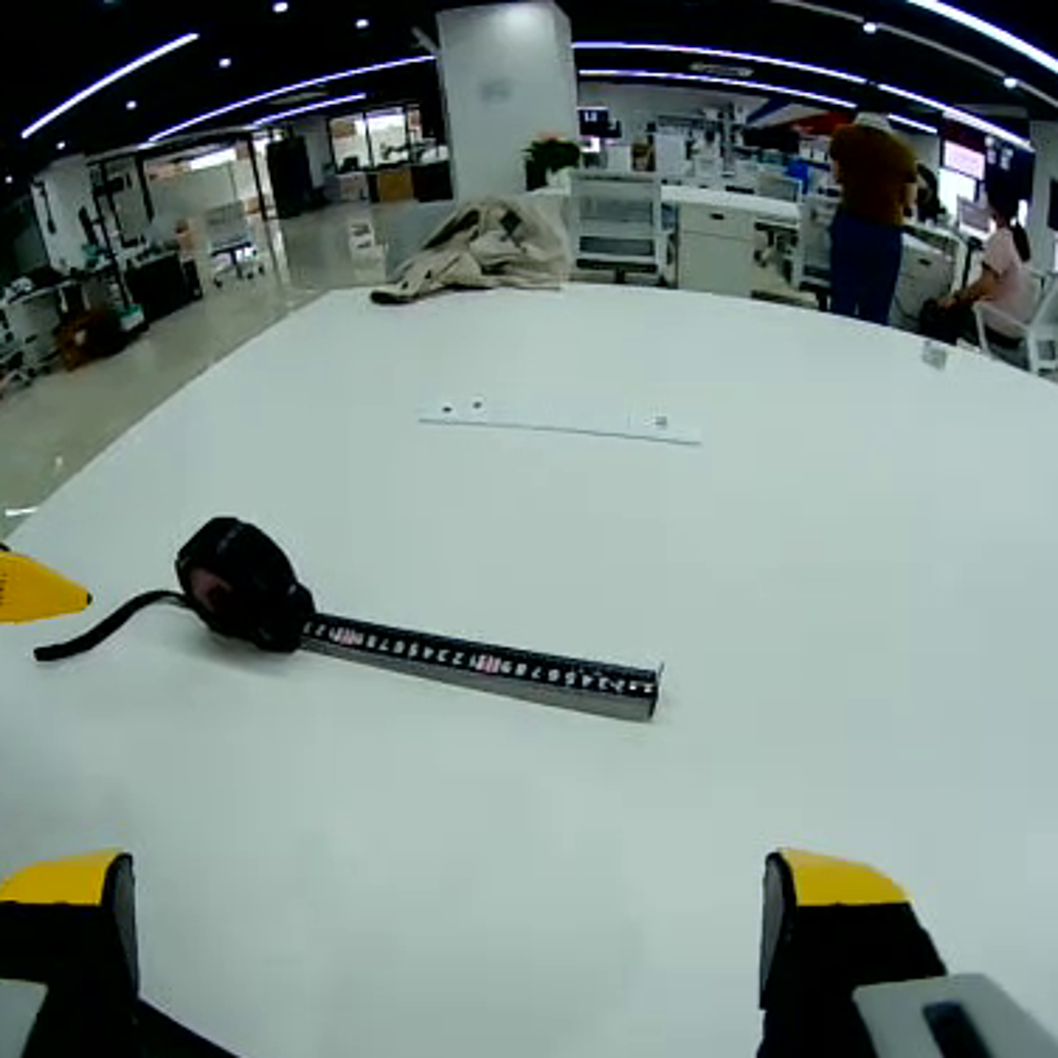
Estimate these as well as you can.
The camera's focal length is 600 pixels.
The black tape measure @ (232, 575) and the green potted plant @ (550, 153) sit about 158.1 inches from each other.
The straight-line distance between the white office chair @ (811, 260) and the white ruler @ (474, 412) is 125.4 inches.
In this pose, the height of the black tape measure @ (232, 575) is 3.2 inches.
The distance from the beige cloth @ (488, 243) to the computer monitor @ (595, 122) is 214.1 inches.
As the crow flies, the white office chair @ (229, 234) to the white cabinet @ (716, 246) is 181.4 inches.
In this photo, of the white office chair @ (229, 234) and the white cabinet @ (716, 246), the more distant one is the white office chair.
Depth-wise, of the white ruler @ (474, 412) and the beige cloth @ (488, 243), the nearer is the white ruler.
